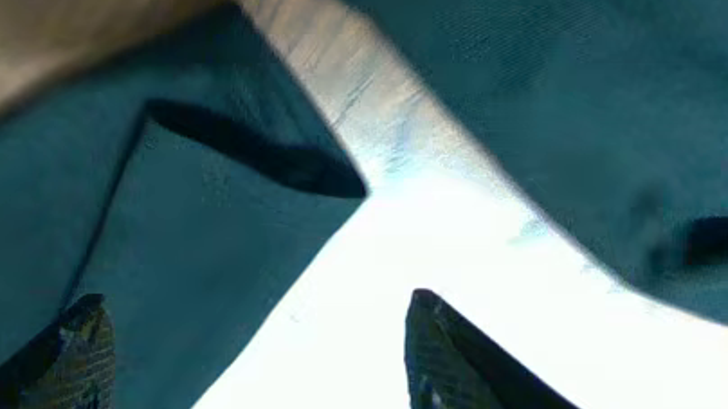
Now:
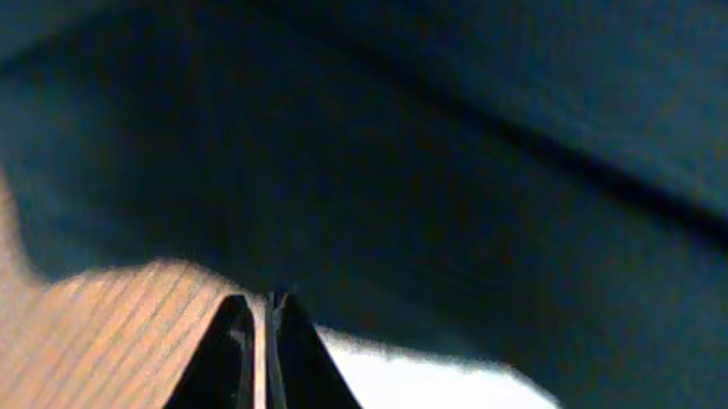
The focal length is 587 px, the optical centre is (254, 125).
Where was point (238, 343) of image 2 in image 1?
on the gripper
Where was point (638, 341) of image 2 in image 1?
out of view
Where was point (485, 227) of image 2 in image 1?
out of view
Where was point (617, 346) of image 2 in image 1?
out of view
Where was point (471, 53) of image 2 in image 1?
out of view
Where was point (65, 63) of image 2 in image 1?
out of view
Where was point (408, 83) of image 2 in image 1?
out of view
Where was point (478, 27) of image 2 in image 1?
out of view
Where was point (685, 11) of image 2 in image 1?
out of view
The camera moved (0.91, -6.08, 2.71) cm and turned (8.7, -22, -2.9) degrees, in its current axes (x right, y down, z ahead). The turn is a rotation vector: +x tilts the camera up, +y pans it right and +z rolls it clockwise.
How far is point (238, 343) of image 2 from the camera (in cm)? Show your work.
Match in image 1: it moves with the camera, so can't triangulate
Depth by eye ≈ 7.8 cm
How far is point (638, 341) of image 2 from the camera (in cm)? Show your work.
Match in image 1: out of view, so can't triangulate
Depth by eye ≈ 10.8 cm
